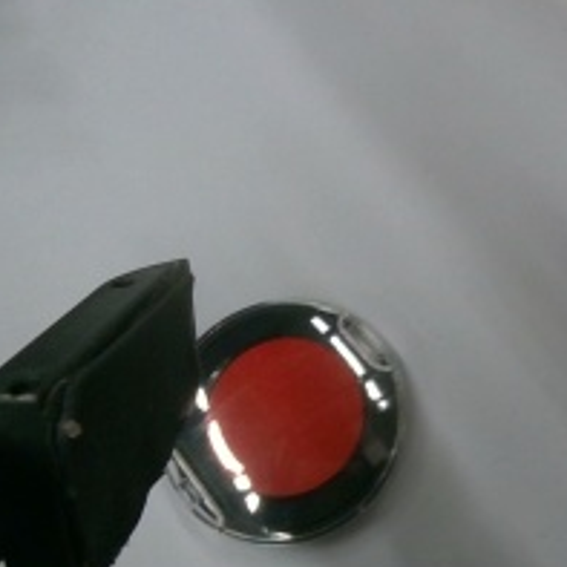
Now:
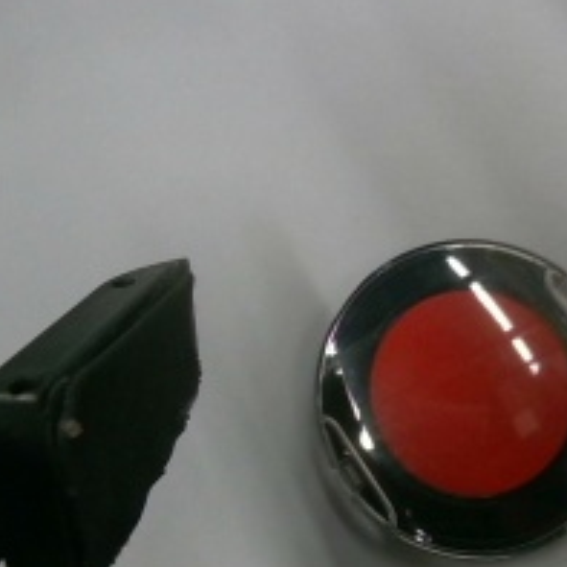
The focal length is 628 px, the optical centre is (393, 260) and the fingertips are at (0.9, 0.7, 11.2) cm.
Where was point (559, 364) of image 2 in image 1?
[349, 385]
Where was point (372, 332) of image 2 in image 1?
[214, 373]
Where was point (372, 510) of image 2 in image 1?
[207, 516]
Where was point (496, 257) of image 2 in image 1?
[302, 312]
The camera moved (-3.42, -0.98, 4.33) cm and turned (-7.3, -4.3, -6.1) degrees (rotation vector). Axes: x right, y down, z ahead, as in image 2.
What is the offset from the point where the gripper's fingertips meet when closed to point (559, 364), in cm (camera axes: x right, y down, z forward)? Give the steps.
Match in image 1: (349, 385)
Lens distortion: small
Without the rotation = (349, 385) rotated by (7.3, 4.3, 6.1) degrees = (388, 301)
Shift in x = 388 − 559 = -171 px
Pixels from centre = 388 − 393 = -5 px
Depth = (focal length × move right − pixels from centre × move ahead) / shift = (628 × (-3.42) − (-5) × 4.33) / (-171) = (-2147.76 − (-21.65)) / (-171) = -2126.11 / (-171) = 12.4 cm
Right of the camera = (x − centre x) × depth / focal length = (559 − 393) × 12.4 / 628 = 3.3 cm
Down from the camera = (y − centre y) × depth / focal length = (364 − 260) × 12.4 / 628 = 2.1 cm
Offset = (right, down, depth) − fingertips = (3.3, 2.1, 12.4) − (0.9, 0.7, 11.2) = (2.4, 1.4, 1.2) cm
Would closing now pinch that exact spot? maybe
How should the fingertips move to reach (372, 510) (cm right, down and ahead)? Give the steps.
Match in image 1: (207, 516)
Lens distortion: small
Without the rotation = (207, 516) rotated by (7.3, 4.3, 6.1) degrees = (243, 406)
Shift in x = 243 − 372 = -129 px
Pixels from centre = 243 − 393 = -150 px
Depth = (focal length × move right − pixels from centre × move ahead) / shift = (628 × (-3.42) − (-150) × 4.33) / (-129) = (-2147.76 − (-649.5)) / (-129) = -1498.26 / (-129) = 11.6 cm
Right of the camera = (x − centre x) × depth / focal length = (372 − 393) × 11.6 / 628 = -0.4 cm
Down from the camera = (y − centre y) × depth / focal length = (510 − 260) × 11.6 / 628 = 4.6 cm
Offset = (right, down, depth) − fingertips = (-0.4, 4.6, 11.6) − (0.9, 0.7, 11.2) = (-1.3, 3.9, 0.4) cm
Would closing now pinch that exact spot? no
